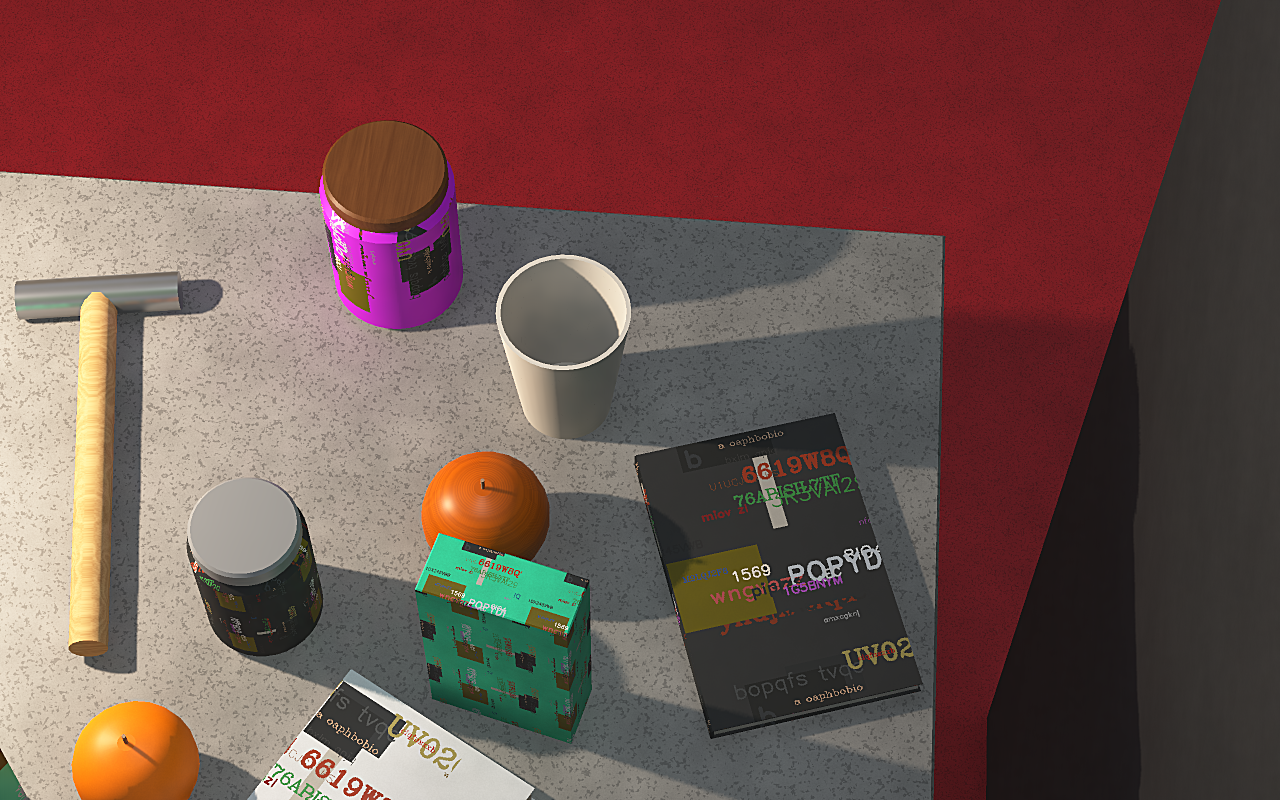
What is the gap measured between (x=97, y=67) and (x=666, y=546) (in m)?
1.52

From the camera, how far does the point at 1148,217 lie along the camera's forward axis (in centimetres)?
285.9

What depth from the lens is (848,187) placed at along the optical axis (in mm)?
2876

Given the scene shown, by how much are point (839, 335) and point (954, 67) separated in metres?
1.27

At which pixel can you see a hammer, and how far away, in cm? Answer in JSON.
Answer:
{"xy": [95, 422], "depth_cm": 168.9}

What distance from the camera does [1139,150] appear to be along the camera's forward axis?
2.90 metres

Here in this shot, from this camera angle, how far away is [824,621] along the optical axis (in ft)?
5.37

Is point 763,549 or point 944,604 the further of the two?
point 944,604

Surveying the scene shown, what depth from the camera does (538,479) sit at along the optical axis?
1.65 meters

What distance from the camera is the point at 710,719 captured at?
160.3cm

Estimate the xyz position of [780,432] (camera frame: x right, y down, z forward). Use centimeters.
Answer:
(9.4, 2.2, 170.5)

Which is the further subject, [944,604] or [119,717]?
[944,604]

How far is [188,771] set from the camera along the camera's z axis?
1545 millimetres

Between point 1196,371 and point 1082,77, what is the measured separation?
4.739 ft

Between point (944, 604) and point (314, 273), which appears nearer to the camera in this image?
point (314, 273)

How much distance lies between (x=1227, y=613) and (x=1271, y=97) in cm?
28.6

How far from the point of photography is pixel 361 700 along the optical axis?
159.8 centimetres

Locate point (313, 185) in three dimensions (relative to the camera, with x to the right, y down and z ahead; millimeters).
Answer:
(-366, -241, 2872)
